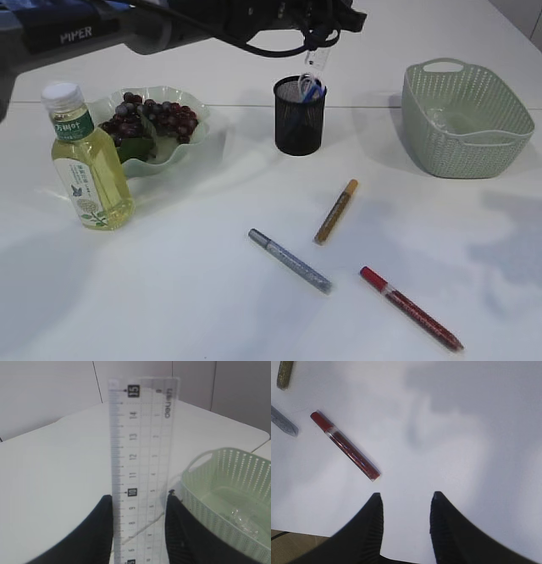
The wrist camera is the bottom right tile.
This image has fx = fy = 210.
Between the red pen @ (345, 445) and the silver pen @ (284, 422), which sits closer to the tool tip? The red pen.
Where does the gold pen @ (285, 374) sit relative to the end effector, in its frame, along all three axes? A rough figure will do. Left: 7 inches, up: 2 inches, forward: 9 inches.
